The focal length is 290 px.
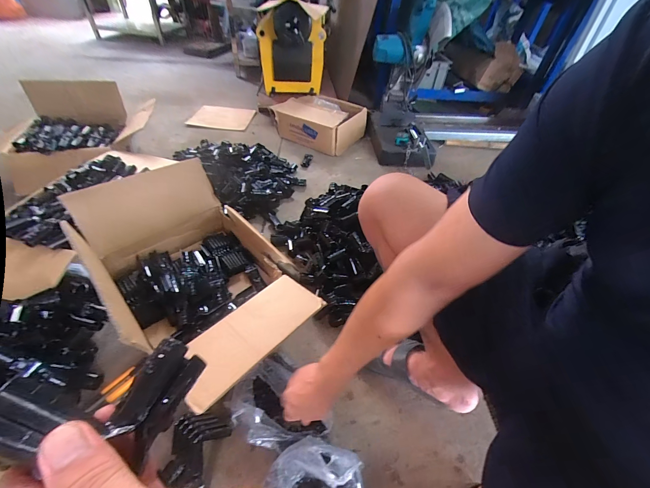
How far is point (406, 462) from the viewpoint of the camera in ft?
1.837

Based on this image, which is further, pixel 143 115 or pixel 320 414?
pixel 143 115

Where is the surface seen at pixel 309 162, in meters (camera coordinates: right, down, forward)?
(-0.065, -0.352, 1.268)

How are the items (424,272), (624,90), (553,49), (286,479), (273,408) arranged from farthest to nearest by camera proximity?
(553,49), (273,408), (286,479), (424,272), (624,90)

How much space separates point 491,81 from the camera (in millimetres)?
1795

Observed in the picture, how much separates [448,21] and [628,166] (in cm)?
140.5

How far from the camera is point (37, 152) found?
109.9 cm

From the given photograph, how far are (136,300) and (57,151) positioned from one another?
34.59 inches

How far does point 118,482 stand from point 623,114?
1.147 feet

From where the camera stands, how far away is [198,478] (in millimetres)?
513

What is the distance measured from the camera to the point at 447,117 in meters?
1.717

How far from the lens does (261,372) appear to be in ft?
2.019

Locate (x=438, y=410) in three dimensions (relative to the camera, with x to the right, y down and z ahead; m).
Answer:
(0.240, 0.354, 0.621)

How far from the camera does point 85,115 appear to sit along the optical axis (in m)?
1.379

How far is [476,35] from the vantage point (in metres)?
2.121

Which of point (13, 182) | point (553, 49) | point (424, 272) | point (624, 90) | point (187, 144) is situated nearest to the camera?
point (624, 90)

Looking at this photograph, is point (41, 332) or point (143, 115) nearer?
point (41, 332)

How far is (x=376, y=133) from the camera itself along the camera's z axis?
1434mm

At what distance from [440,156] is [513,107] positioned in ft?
2.533

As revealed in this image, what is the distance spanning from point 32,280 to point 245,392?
22.36 inches

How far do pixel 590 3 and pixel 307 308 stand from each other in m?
2.409

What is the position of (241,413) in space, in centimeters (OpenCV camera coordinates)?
(-15.9, 32.0, 55.3)
